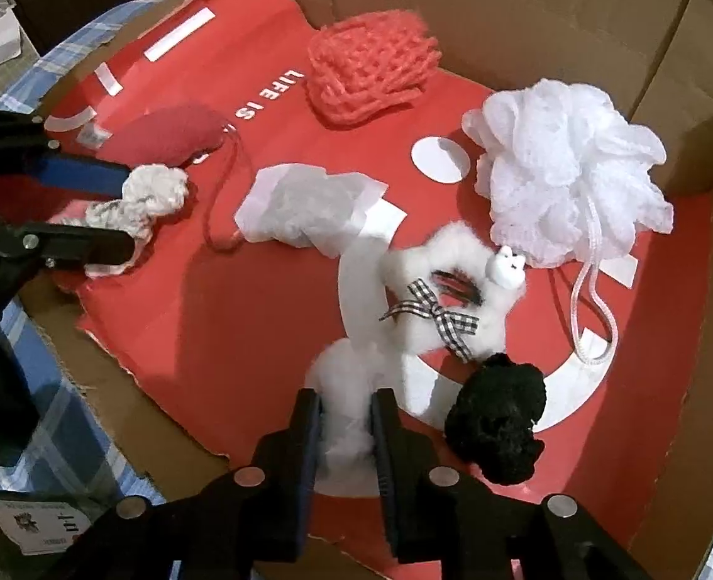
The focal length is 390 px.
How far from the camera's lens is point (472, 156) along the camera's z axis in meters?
0.19

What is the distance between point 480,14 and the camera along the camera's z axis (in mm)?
176

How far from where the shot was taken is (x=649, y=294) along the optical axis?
15.7 centimetres

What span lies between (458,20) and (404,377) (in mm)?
205

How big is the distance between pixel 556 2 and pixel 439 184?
124 millimetres

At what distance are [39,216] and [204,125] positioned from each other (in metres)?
0.12

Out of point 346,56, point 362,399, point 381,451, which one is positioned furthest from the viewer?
point 346,56

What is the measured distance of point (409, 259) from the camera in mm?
157

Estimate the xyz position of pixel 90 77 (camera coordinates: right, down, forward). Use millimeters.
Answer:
(-164, -135, 173)

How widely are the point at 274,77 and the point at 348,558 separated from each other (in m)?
0.27

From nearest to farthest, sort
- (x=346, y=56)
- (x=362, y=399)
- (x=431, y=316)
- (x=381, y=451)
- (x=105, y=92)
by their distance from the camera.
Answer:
(x=381, y=451), (x=362, y=399), (x=431, y=316), (x=346, y=56), (x=105, y=92)

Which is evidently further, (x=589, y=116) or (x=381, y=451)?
(x=589, y=116)

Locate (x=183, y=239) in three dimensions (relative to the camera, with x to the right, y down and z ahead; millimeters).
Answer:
(-85, -26, 178)

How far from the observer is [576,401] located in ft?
0.47

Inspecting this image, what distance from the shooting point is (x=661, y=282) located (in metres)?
0.16

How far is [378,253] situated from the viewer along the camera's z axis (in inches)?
6.72

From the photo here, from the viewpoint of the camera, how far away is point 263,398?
14.7cm

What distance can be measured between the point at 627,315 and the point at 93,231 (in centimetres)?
24.6

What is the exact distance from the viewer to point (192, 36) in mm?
212

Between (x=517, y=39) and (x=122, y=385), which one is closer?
(x=122, y=385)

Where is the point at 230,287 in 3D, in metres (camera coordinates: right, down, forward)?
(-0.056, -0.001, 0.167)

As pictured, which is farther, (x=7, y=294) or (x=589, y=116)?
(x=589, y=116)

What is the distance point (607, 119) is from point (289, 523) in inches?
6.83
